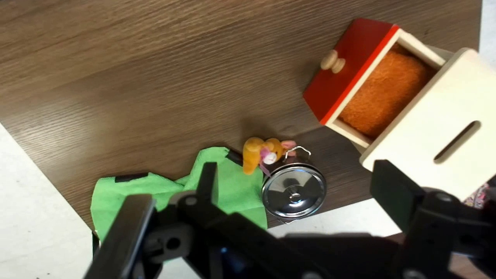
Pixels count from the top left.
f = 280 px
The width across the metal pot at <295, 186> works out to 9 cm.
